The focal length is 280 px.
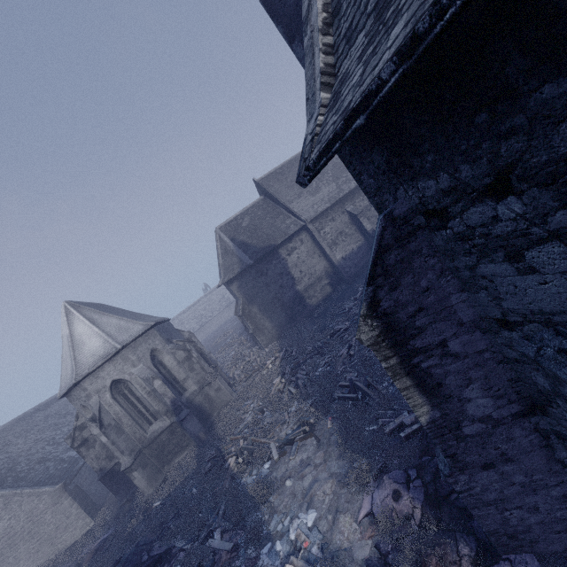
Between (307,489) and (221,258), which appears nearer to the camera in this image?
(307,489)

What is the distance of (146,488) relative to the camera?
50.5ft

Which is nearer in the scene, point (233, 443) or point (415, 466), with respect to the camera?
point (415, 466)

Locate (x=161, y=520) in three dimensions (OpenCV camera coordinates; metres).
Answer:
(-5.36, 10.43, 12.48)

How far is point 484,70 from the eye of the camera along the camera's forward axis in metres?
2.02

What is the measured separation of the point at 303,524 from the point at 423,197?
9.22 meters

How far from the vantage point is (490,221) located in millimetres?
2674

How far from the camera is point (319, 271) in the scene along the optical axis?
1029 inches

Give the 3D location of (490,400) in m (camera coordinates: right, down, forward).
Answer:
(2.83, 1.59, 3.88)

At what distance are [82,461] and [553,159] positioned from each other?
2901 cm

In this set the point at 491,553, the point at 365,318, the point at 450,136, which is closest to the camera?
the point at 450,136

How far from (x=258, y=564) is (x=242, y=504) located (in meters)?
2.73

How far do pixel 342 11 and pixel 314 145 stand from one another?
4.75ft

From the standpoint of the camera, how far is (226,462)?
43.2 ft

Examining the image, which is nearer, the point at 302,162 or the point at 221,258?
the point at 302,162

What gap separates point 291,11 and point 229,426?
56.8 feet

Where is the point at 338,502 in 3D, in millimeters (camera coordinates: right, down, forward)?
(1539, 6094, 7879)

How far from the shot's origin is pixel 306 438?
11.1 metres

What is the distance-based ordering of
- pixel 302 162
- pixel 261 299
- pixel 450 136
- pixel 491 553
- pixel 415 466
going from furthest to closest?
1. pixel 261 299
2. pixel 415 466
3. pixel 491 553
4. pixel 302 162
5. pixel 450 136

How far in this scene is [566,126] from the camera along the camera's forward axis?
6.15 ft

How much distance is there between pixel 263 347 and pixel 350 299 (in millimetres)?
9321

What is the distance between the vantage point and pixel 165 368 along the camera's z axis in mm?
18500

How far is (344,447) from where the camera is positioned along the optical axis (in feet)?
30.4
